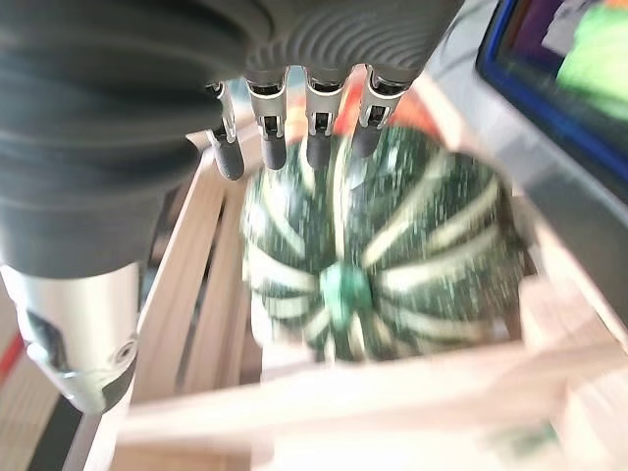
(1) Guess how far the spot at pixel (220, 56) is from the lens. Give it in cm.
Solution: about 4.9 cm
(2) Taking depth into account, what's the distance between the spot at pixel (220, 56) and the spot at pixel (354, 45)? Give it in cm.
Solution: about 3.3 cm
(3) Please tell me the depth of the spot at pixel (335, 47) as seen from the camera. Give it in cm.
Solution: about 6.6 cm
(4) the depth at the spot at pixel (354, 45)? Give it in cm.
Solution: about 6.7 cm
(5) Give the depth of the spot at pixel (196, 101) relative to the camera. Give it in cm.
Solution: about 5.0 cm
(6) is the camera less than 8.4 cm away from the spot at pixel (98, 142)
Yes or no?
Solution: yes
